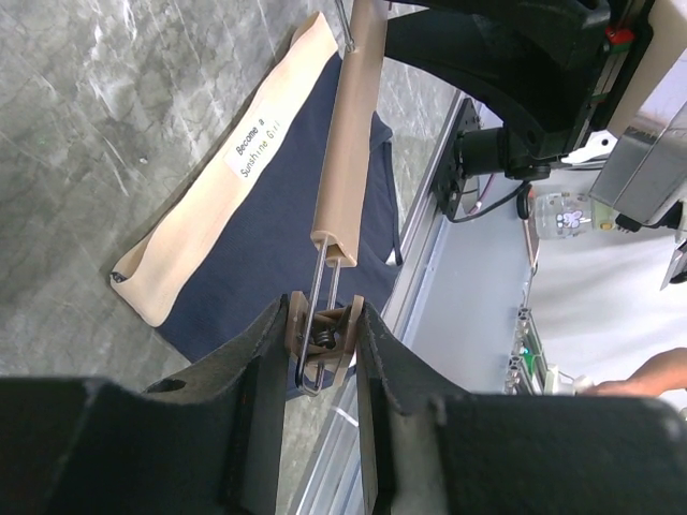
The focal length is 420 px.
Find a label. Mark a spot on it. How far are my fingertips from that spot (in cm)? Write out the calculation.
Where the fingertips would meet: pixel (325, 310), depth ~ 14.9 cm
Label: pixel (253, 147), depth ~ 29.5 cm
Ahead = object depth - fingertip depth = 29.5 - 14.9 = 14.6 cm
Right of the fingertips ~ -5.6 cm
Down from the fingertips ~ -9.7 cm
Distance = sqrt(ahead**2 + right**2 + down**2) = sqrt(14.6**2 + (-5.6)**2 + (-9.7)**2) = 18.4 cm
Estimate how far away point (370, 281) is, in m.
0.418
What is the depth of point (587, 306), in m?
1.375
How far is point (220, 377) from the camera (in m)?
0.080
